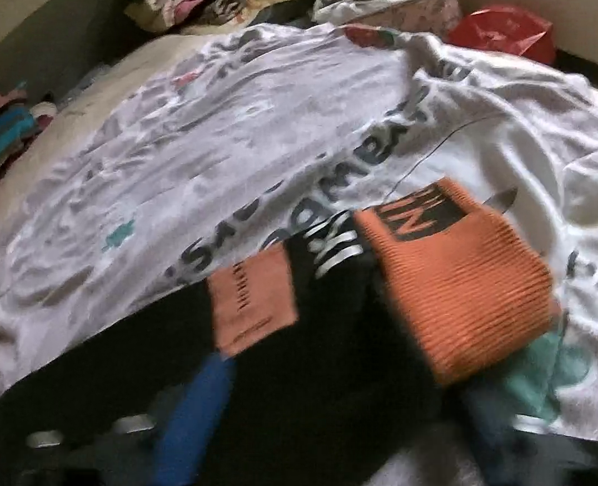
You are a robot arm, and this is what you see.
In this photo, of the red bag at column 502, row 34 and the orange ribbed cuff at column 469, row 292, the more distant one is the red bag.
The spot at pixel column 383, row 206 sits fourteen centimetres from the camera.
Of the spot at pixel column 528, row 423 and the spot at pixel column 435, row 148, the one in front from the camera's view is the spot at pixel column 528, row 423.
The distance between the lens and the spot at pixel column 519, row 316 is nine centimetres.
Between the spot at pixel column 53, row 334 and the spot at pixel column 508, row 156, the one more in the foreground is the spot at pixel column 508, row 156.
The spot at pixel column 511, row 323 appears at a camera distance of nine centimetres.
